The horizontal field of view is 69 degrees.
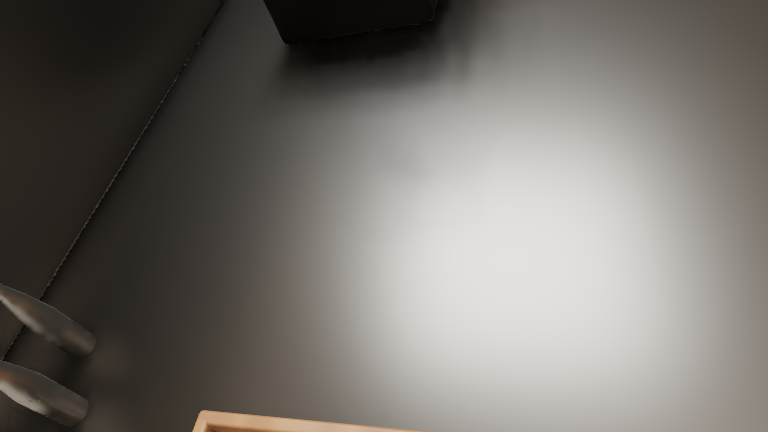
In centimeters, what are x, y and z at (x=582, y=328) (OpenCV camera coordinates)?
(14.6, 8.3, 41.3)

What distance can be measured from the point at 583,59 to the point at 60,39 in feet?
1.909

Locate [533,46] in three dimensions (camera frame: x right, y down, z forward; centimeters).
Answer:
(16.9, -19.2, 63.5)

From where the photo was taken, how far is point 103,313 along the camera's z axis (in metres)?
0.568

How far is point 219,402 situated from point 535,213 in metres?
0.311

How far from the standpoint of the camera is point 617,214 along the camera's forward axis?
0.466m

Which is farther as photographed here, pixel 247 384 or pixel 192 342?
pixel 192 342

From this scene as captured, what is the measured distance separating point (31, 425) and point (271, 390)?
236 mm

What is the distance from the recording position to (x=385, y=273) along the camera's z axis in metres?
0.497

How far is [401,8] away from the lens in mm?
711

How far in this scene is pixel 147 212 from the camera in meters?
0.650

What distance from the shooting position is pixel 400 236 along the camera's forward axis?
518mm

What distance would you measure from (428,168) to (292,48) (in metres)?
0.340

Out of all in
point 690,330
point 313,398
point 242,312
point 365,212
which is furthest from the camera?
point 365,212

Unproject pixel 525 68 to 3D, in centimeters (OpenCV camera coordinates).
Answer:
(15.5, -16.2, 61.5)

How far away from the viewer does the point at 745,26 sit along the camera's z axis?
21.98 inches

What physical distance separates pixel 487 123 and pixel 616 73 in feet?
0.455

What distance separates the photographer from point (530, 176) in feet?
1.699

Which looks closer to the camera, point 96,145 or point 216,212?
point 216,212

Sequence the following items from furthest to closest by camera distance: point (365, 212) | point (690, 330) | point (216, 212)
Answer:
1. point (216, 212)
2. point (365, 212)
3. point (690, 330)

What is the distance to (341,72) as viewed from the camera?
71.5 centimetres

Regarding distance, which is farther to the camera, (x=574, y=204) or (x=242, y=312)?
(x=242, y=312)

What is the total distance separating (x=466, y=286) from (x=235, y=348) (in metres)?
0.209
